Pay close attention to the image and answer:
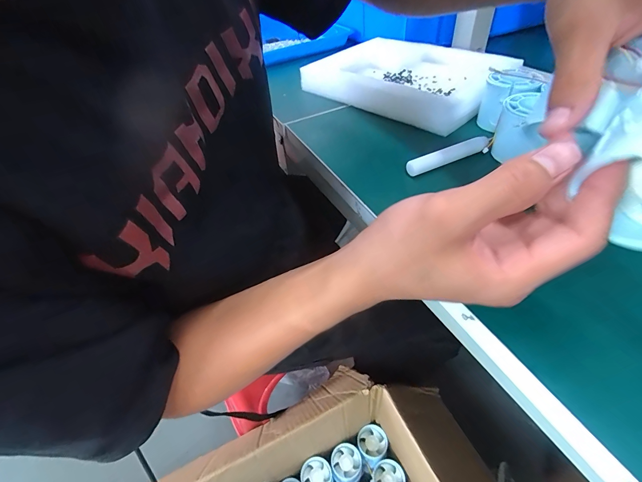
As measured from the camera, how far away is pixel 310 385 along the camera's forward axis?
2.810 feet

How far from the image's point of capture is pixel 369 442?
1.831ft

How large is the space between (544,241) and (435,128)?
261 millimetres

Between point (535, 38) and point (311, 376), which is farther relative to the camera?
point (311, 376)

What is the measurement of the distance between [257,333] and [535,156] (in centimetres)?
18.9

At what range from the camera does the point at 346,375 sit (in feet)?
1.857

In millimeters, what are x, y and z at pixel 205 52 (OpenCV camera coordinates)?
(-83, -136, 227)

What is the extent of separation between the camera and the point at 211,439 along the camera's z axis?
66.6 cm

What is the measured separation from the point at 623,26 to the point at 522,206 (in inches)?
4.18

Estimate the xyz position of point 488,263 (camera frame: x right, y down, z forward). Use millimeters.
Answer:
(80, 11, 150)

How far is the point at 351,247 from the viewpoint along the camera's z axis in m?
0.185

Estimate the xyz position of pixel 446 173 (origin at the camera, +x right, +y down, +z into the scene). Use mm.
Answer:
(121, -66, 305)

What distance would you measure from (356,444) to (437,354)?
21.2 cm

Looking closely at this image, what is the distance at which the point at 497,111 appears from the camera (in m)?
0.343

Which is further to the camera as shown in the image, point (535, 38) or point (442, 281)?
point (535, 38)

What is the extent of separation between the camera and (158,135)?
0.598 feet

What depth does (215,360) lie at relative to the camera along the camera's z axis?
0.750 feet

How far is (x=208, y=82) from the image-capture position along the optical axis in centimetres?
23.4

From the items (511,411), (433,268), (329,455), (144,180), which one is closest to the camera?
(433,268)

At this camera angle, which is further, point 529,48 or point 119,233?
point 529,48

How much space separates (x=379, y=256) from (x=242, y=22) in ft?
0.690

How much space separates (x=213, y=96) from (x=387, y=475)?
1.997 feet

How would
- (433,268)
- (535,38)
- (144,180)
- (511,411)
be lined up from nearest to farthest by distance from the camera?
(433,268)
(144,180)
(535,38)
(511,411)
